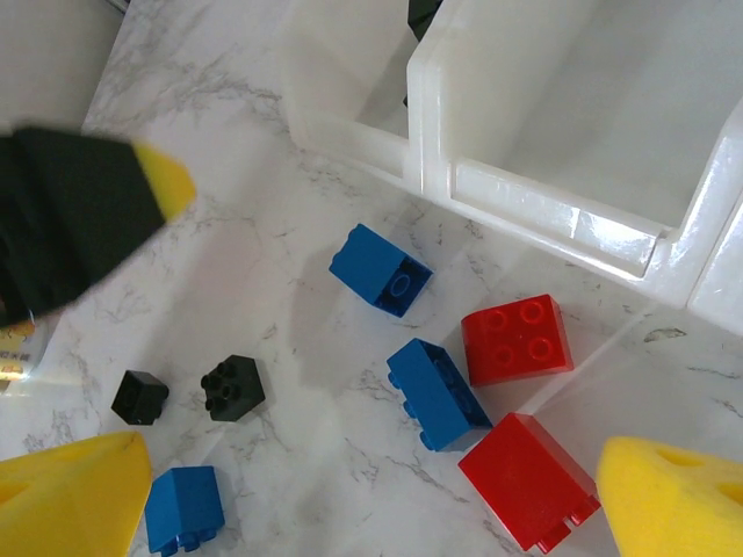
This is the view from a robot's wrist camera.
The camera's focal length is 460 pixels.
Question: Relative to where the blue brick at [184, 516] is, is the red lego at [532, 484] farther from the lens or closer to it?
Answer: Closer

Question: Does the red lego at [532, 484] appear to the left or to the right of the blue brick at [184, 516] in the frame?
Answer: Right

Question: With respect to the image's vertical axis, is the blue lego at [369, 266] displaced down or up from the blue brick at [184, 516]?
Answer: Up

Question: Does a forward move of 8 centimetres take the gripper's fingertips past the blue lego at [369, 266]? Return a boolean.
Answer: False

